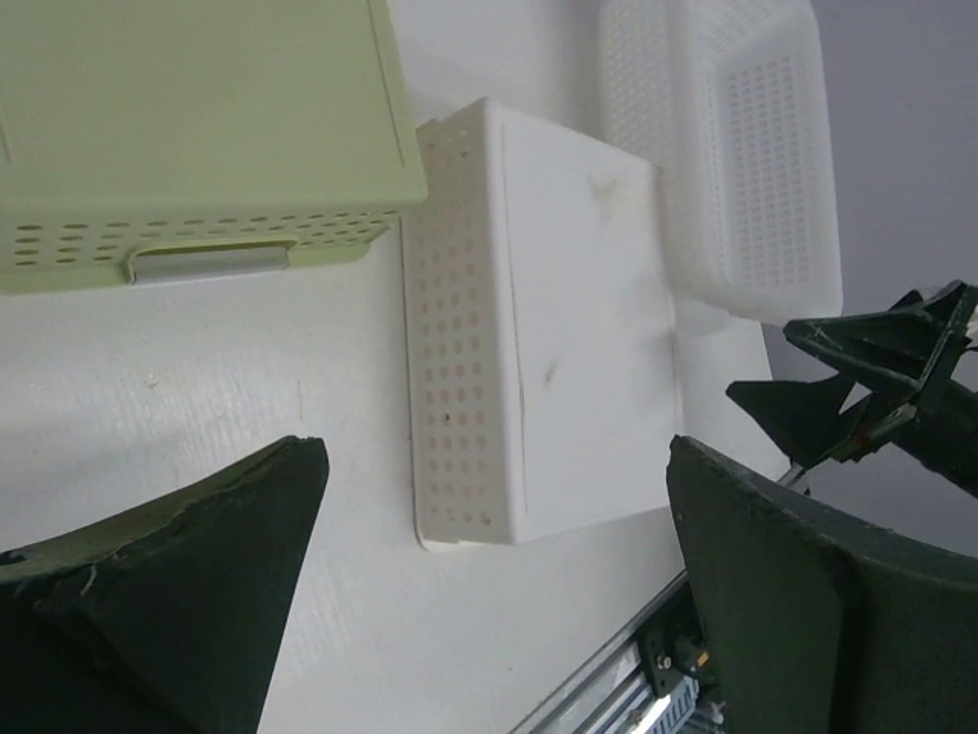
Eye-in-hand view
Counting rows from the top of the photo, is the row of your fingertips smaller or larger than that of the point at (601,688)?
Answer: smaller
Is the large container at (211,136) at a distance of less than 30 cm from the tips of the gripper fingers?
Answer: yes
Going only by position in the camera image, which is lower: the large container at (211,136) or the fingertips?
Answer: the fingertips
